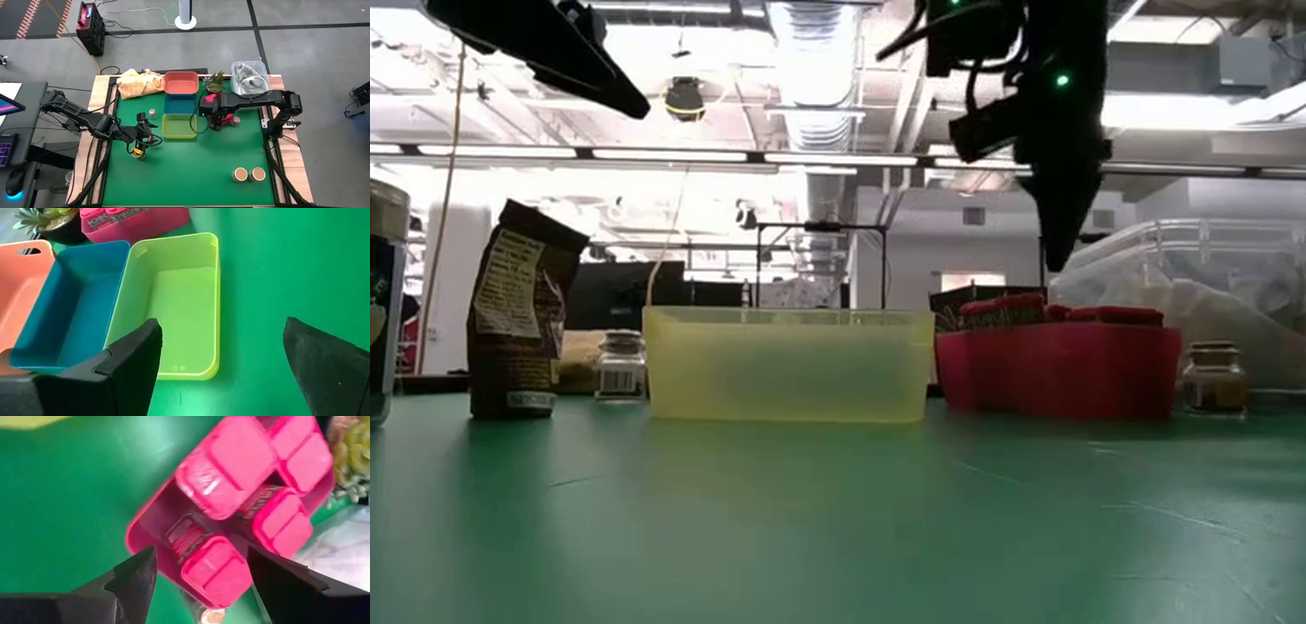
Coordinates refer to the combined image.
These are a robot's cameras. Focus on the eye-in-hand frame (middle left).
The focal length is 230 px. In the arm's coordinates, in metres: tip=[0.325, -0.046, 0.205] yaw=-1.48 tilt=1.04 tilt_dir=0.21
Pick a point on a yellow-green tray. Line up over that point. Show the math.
Yellow-green tray: pixel (177, 313)
Spot straight below the gripper: (244, 414)
Gap right in the image ≈ -0.085 m
Gap up in the image ≈ 0.139 m
Image right, in the arm's axes = (cos(yaw), sin(yaw)) = (cos(-1.48), sin(-1.48)) = (0.091, -0.996)
Image up, in the arm's axes = (-sin(yaw), cos(yaw)) = (0.996, 0.091)
Move = gap right × image right + gap up × image up = -0.085 × (0.091, -0.996) + 0.139 × (0.996, 0.091) = (0.131, 0.097) m
New position = tip + move = (0.325, -0.046) + (0.131, 0.097) = (0.456, 0.051) m
Distance to move = √(0.131² + 0.097²) = 0.163 m
Already lined up (within 0.02 m)? 0.163 ≥ 0.02, so no
